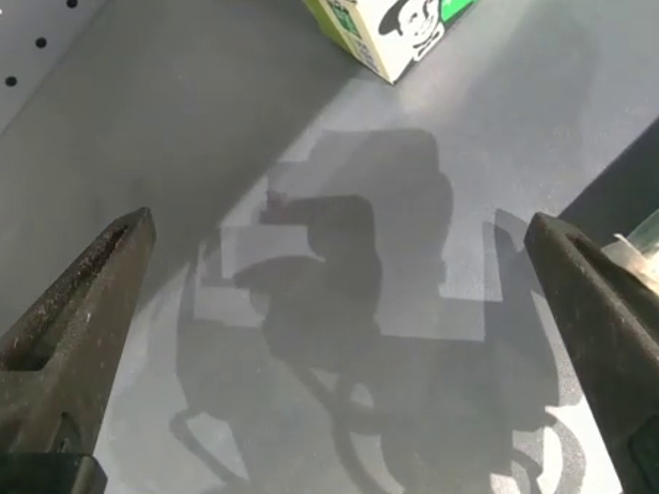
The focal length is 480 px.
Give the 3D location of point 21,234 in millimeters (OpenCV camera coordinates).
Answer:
(-148, -6, 220)

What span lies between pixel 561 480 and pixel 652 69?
121 mm

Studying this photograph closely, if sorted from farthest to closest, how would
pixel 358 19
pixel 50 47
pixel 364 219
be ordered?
pixel 50 47 → pixel 364 219 → pixel 358 19

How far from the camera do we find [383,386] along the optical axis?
15.6cm

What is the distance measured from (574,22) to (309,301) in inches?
4.88

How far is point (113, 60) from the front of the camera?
219 millimetres

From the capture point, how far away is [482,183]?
0.516 ft

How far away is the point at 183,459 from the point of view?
0.17m

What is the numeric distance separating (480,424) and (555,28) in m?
0.13

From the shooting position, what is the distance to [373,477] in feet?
0.50

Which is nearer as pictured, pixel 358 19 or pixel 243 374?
pixel 358 19

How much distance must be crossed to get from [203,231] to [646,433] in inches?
5.99

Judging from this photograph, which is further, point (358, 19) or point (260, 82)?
point (260, 82)

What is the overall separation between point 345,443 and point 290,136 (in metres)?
0.11

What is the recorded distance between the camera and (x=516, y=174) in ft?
0.51

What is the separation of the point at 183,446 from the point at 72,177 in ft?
0.43

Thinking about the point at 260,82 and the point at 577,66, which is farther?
the point at 260,82

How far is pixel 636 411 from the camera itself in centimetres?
8.6

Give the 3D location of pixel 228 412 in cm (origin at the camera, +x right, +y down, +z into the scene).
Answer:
(-3.7, 6.1, 17.2)

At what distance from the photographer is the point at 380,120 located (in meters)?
0.17

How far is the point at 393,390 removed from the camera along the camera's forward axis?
0.508ft

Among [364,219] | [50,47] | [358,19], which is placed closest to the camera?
[358,19]

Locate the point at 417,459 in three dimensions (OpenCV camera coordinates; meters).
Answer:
(0.027, 0.066, 0.149)
